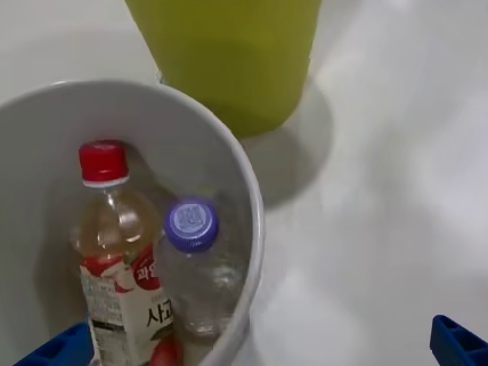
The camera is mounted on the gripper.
(1) The spot occupied by the red cap located at (97, 162) is where the purple cap located at (193, 222) needs to end up; what move in the camera's left/right, up/down and forward/back directions gets it there?
Solution: 7.1 cm left, 3.9 cm up, 4.2 cm forward
(2) Is the 6.7 cm finger gap wide enough to fit the purple cap located at (193, 222)?
Solution: yes
(3) Suppose the fingers open to 4.4 cm. Is the red cap located at (97, 162) narrow enough to slip between them?
Solution: yes
